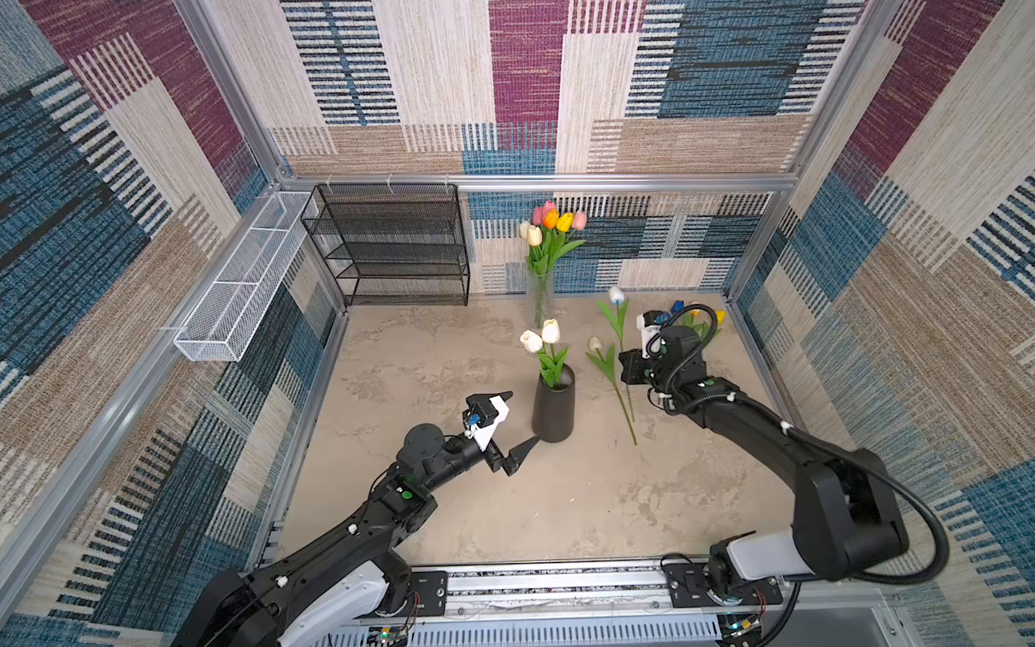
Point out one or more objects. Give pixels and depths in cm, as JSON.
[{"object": "tulip bunch yellow orange pink", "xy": [555, 243], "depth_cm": 99.0}, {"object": "dark cylindrical vase", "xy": [554, 408], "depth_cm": 88.4}, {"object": "clear glass vase", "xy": [542, 287], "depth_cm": 106.7}, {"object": "aluminium frame crossbar", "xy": [444, 183], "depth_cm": 93.9}, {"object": "white wire mesh basket", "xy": [223, 321], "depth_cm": 71.8}, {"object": "aluminium base rail", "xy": [601, 603], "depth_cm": 73.8}]
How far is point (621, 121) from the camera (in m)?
0.888
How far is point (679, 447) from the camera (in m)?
0.938
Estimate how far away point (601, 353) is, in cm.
110.2
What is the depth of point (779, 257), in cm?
107.3
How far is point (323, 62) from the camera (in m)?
0.779
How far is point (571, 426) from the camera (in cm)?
95.8
